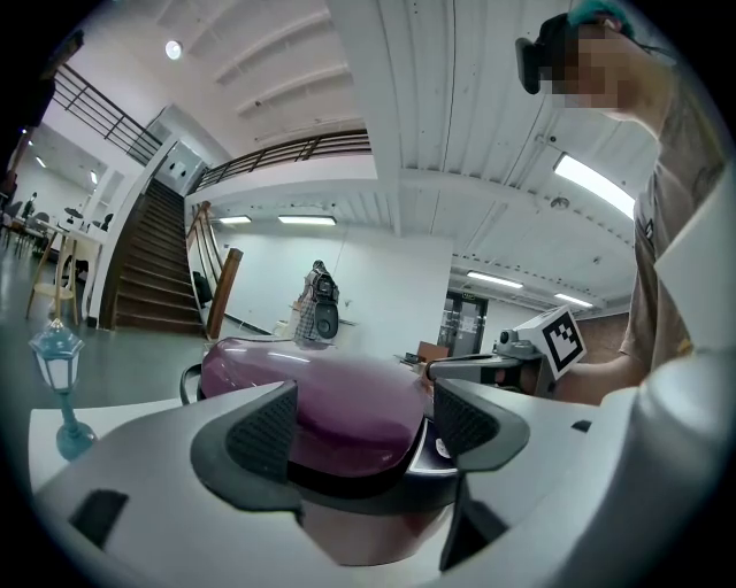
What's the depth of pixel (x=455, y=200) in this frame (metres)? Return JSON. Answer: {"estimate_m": 1.999}
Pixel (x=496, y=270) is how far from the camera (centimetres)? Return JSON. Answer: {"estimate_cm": 329.4}
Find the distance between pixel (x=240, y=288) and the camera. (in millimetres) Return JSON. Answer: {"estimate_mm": 3552}
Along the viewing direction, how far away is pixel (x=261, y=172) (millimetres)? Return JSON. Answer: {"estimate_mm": 2311}
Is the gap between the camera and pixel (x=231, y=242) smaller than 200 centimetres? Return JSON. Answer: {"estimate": false}
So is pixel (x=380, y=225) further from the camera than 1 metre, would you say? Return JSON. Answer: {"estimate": true}
